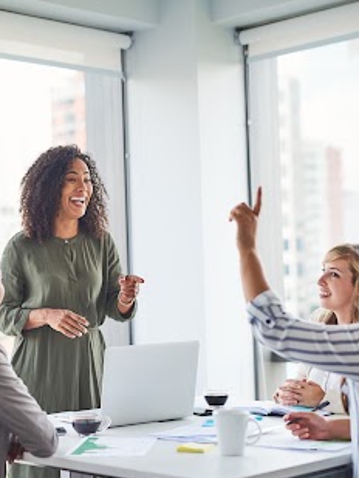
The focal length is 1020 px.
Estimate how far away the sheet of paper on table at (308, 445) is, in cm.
258.8
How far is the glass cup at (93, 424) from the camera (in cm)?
275.2
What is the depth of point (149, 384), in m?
2.936
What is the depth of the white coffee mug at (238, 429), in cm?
243.6
